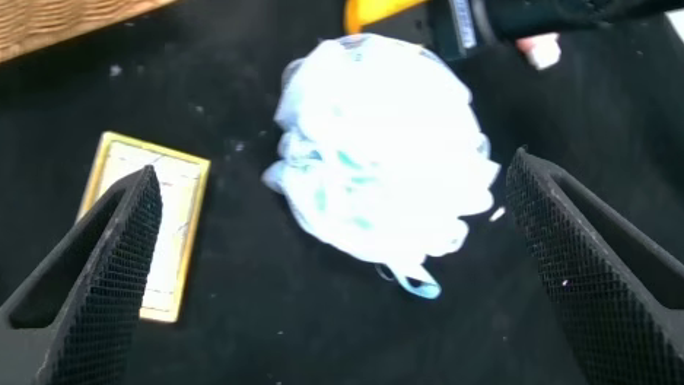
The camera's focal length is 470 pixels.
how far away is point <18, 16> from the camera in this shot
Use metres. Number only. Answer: 0.231
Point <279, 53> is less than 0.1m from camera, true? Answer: no
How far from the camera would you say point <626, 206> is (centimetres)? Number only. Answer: 51.5
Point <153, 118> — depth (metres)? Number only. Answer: 0.290
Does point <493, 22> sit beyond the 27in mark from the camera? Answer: no
